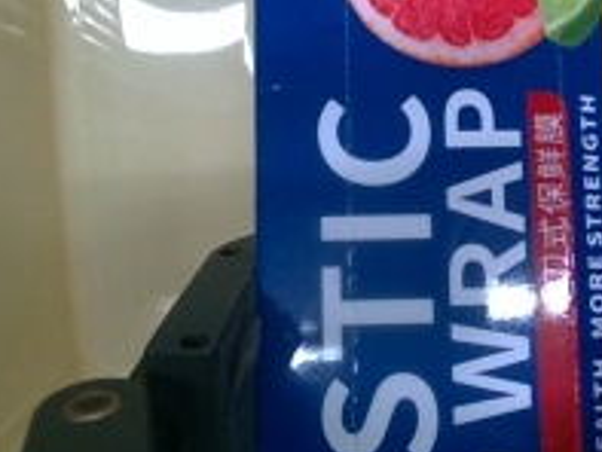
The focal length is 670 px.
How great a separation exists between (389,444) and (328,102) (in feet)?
0.146

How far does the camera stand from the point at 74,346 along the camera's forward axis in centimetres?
29.0

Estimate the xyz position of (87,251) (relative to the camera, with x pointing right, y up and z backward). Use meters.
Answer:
(-0.088, -0.011, -0.289)

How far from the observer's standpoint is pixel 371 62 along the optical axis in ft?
0.288

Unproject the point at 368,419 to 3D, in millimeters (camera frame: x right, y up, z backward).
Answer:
(9, -24, -82)

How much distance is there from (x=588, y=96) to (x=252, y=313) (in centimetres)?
5.3

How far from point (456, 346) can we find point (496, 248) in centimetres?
1.4

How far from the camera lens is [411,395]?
0.082 metres

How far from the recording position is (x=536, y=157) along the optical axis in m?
0.085

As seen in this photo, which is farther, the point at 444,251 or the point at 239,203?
the point at 239,203

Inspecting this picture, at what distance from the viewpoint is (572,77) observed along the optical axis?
0.282 ft

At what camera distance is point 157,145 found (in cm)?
28.8

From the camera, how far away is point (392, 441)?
8.2 centimetres

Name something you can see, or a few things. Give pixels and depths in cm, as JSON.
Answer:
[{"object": "plastic wrap box", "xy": [435, 255], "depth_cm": 8.4}]

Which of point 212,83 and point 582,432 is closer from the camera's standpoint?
point 582,432

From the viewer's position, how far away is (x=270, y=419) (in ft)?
0.273

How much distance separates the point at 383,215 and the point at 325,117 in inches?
0.59

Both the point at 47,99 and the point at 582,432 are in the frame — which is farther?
the point at 47,99
